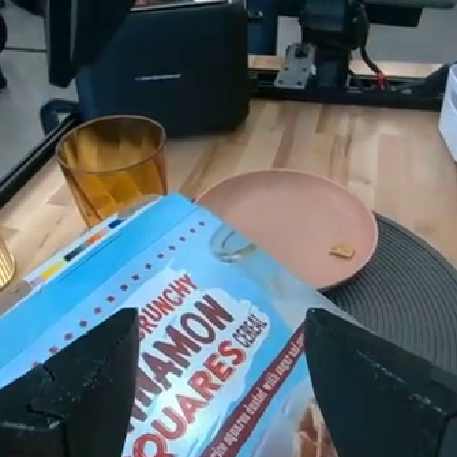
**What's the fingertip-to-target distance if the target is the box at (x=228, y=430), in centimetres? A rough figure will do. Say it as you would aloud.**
fourteen centimetres

